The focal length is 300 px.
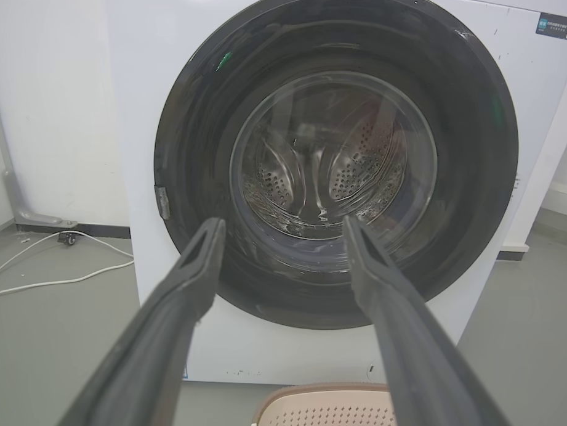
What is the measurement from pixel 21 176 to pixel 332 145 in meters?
1.15

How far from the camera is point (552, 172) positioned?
106.9 centimetres

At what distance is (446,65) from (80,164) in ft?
3.70

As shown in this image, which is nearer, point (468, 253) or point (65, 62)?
point (468, 253)

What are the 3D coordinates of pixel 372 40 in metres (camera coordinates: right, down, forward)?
(0.105, -0.204, 0.347)

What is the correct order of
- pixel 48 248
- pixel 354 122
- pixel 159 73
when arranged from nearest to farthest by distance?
pixel 159 73 → pixel 354 122 → pixel 48 248

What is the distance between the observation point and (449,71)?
1.156 feet

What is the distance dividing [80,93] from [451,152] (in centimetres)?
105.5

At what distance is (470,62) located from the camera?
341 millimetres

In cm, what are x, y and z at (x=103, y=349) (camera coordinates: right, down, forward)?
(-41.4, 31.4, 70.5)

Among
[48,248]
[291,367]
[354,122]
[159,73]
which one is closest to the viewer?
[159,73]

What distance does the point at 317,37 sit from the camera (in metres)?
0.35

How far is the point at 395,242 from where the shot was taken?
1.637 feet

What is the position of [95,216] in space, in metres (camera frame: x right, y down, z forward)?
(-0.695, 0.013, 1.128)

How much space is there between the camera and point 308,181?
1.646ft

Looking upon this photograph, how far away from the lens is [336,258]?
0.52 m

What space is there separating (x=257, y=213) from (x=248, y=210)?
0.065 feet

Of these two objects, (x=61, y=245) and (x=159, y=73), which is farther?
(x=61, y=245)

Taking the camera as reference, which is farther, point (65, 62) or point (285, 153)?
point (65, 62)

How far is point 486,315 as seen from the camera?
0.91m

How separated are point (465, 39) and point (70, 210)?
1.28m

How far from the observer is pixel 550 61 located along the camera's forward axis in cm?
37.3

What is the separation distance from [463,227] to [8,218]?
138.6cm
